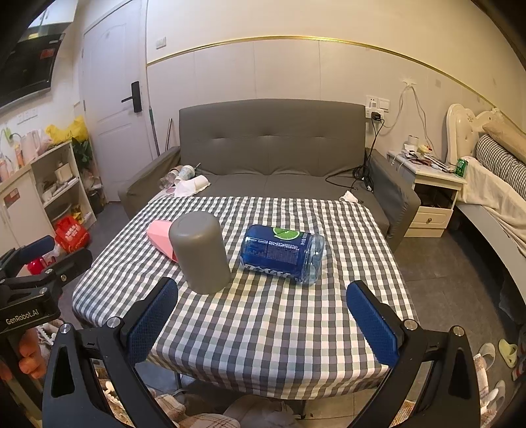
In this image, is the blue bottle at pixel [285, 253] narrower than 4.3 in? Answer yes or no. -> yes
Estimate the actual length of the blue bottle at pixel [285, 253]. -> 4.2 in
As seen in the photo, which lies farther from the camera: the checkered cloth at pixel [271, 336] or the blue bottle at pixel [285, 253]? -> the blue bottle
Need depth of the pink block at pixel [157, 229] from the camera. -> 12.5 in
